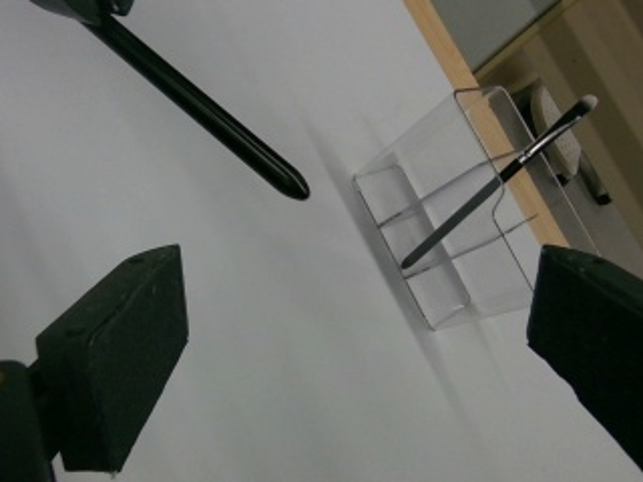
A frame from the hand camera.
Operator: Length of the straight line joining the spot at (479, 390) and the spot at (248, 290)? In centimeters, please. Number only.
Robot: 18.5
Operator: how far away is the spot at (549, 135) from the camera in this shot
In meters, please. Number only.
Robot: 0.263
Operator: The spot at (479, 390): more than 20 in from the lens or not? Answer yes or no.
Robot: No
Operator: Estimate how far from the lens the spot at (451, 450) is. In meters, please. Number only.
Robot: 0.279
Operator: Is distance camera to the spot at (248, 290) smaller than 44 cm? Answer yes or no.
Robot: Yes
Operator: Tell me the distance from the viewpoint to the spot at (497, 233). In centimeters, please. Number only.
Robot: 24.5
